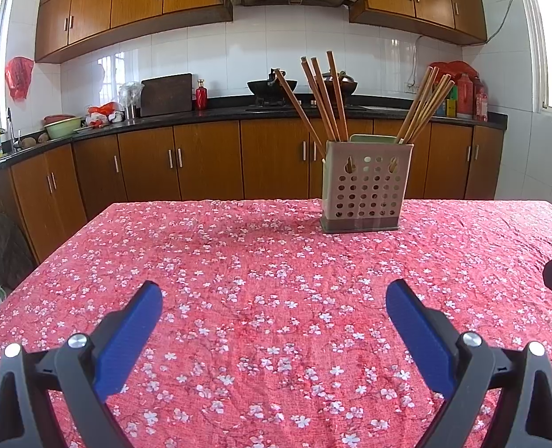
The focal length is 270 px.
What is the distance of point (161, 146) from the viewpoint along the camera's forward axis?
4.680ft

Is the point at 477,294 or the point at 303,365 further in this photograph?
the point at 477,294

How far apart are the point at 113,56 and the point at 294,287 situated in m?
2.38

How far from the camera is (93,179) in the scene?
148.8 cm

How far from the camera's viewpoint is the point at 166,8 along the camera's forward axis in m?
1.22

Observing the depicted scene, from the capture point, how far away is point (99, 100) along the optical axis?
5.801ft

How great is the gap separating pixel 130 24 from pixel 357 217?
190.1 centimetres

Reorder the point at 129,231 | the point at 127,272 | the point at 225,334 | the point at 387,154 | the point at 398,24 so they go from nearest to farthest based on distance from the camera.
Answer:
the point at 225,334
the point at 127,272
the point at 387,154
the point at 129,231
the point at 398,24

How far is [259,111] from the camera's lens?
138.6 cm

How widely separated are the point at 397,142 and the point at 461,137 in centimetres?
158.0

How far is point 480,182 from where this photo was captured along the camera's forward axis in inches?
62.88

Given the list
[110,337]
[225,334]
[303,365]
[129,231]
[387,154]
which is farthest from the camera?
[129,231]

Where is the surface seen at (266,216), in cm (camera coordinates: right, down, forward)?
(-1.7, -1.3, 48.1)

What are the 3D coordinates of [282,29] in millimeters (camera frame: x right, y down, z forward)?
(50, -1434, 1639)

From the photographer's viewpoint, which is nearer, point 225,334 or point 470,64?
point 225,334

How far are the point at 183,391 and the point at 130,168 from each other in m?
1.60

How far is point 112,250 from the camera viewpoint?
371 mm

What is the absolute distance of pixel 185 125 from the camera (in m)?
1.38

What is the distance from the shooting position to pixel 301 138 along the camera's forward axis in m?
1.45

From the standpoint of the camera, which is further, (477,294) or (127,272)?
(127,272)

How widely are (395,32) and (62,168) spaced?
8.664 feet

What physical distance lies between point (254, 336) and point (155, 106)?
6.615 ft

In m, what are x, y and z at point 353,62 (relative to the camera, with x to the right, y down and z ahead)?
(0.598, -1.235, 1.756)
